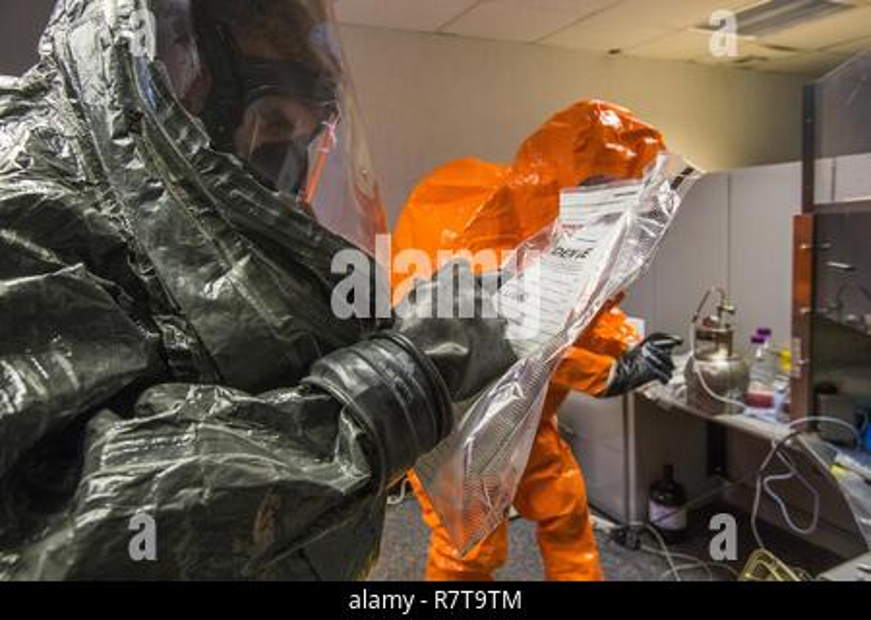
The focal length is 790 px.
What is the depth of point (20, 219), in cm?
85.4
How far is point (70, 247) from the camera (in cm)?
87.5
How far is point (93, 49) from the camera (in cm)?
92.6
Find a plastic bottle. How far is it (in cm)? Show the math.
Pixel: (668, 508)
Opposite edges: (664, 467), (674, 543)
Size in pixels = sqrt((674 - 664)^2 + (543 - 467)^2) = 77 px
Physical size ≈ 21.4 cm
Distance from the camera = focal length * physical size / size in pixels = 790 * 21.4 / 77 = 219.6 cm
